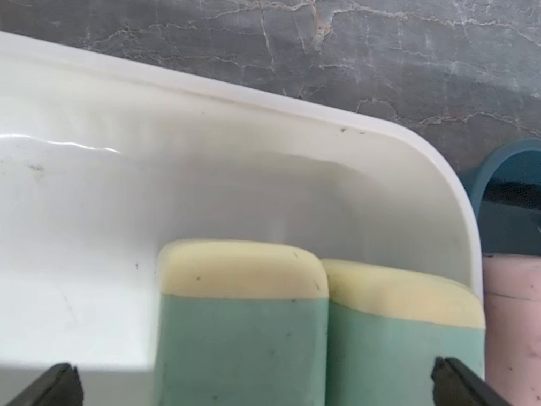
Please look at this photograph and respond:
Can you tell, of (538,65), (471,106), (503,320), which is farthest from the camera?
(538,65)

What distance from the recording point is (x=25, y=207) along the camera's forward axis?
0.160 metres

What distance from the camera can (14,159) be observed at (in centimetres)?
16.0

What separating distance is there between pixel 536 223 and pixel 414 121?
115 mm

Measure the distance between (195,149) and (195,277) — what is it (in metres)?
0.091

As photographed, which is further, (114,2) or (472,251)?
(114,2)

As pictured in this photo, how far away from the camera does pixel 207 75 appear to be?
19.8cm

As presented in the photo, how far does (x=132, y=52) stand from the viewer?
0.186 meters

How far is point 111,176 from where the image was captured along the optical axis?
0.174 metres

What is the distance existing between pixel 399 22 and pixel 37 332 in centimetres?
27.4

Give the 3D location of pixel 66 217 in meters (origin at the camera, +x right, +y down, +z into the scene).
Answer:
(-0.097, 0.006, 0.165)

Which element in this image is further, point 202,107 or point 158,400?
point 202,107

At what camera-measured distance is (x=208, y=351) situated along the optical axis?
106 mm

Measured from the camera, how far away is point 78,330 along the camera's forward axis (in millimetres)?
163

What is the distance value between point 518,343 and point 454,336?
0.136 feet

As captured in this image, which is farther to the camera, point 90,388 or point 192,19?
point 192,19

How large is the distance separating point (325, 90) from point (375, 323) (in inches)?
5.66

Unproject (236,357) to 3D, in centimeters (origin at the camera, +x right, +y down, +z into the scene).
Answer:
(-1.0, 4.2, 10.8)

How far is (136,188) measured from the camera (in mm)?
177

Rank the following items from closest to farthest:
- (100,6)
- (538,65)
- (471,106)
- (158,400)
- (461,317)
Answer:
(158,400) < (461,317) < (100,6) < (471,106) < (538,65)

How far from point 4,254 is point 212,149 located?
0.341ft

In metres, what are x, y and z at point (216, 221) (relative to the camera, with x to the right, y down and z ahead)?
(-0.029, 0.009, 0.190)

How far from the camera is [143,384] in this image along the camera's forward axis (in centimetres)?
17.0
